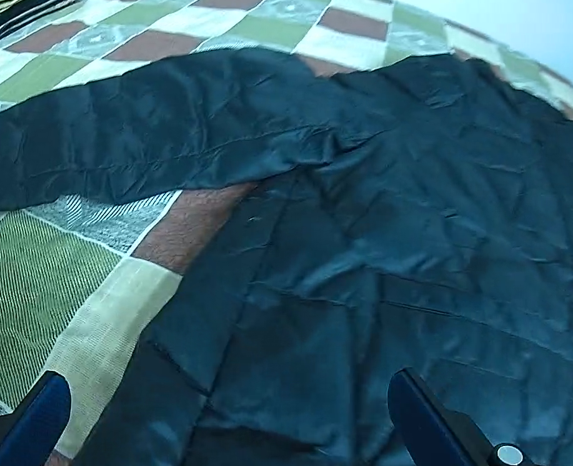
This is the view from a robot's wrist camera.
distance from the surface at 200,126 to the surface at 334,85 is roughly 124 millimetres
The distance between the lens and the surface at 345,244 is 191 millimetres.
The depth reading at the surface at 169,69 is 296 millimetres.
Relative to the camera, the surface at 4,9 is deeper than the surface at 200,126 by 167 millimetres.
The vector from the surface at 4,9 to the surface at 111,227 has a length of 548 millimetres.
